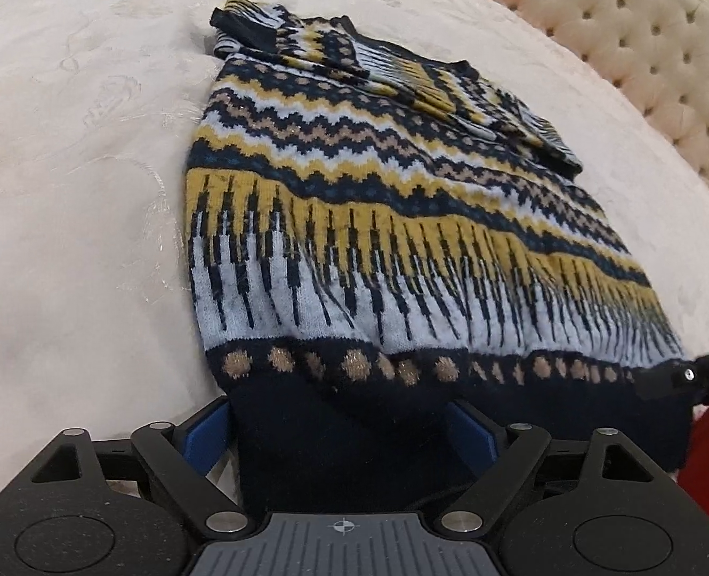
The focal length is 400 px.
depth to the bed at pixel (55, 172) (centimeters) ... 13.8
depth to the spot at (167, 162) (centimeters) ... 16.8
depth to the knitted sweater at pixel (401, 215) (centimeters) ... 21.2
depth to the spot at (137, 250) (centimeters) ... 13.7
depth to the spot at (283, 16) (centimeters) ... 35.0
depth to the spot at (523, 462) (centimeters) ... 7.5
